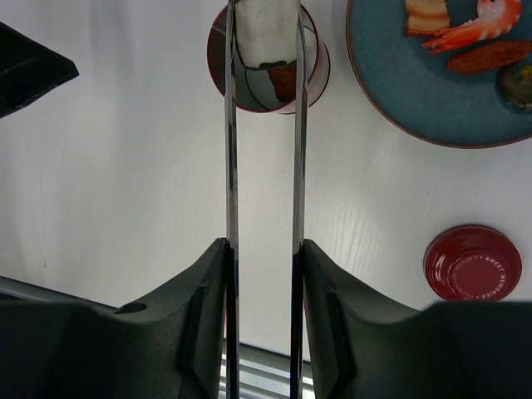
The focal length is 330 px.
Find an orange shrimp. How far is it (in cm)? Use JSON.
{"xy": [499, 16], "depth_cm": 25.7}
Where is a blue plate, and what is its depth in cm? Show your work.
Location: (444, 107)
Opposite edges: (401, 127), (451, 52)
Apparent span = √((451 − 401)² + (127 − 52)²) = 90 px
Real span ≈ 7.8 cm
Depth = focal length × real span ÷ apparent span = 330 × 7.8 ÷ 90 = 28.6 cm
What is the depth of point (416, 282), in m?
0.347
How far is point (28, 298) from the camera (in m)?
0.494
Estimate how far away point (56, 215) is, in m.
0.454
